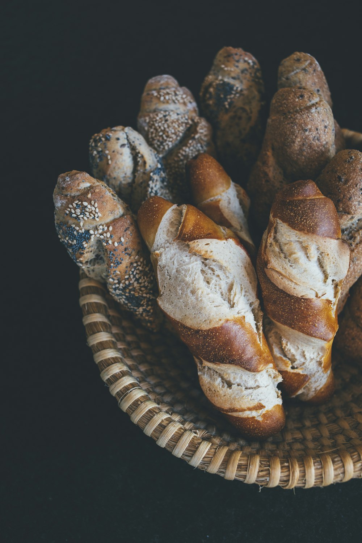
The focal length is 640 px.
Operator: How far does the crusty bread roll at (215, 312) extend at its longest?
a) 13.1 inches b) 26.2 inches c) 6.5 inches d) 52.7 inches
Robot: c
